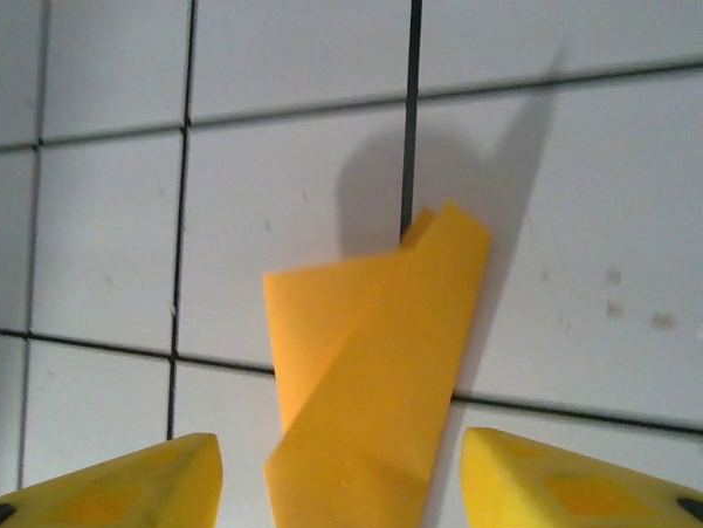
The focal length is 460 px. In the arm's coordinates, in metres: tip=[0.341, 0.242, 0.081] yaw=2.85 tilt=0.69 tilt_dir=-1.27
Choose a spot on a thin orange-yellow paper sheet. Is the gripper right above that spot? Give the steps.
Thin orange-yellow paper sheet: pixel (369, 330)
Spot straight below the gripper: (417, 408)
Gap right in the image ≈ -0.013 m
Gap up in the image ≈ 0.025 m
Image right, in the arm's axes = (cos(yaw), sin(yaw)) = (cos(2.85), sin(2.85)) = (-0.958, 0.287)
Image up, in the arm's axes = (-sin(yaw), cos(yaw)) = (-0.287, -0.958)
Move = gap right × image right + gap up × image up = -0.013 × (-0.958, 0.287) + 0.025 × (-0.287, -0.958) = (0.005, -0.028) m
Goal = tip + move = (0.341, 0.242) + (0.005, -0.028) = (0.346, 0.214) m
Length of the move = √(0.005² + (-0.028)²) = 0.028 m
Lined up (within 0.02 m)? 0.028 ≥ 0.02, so no
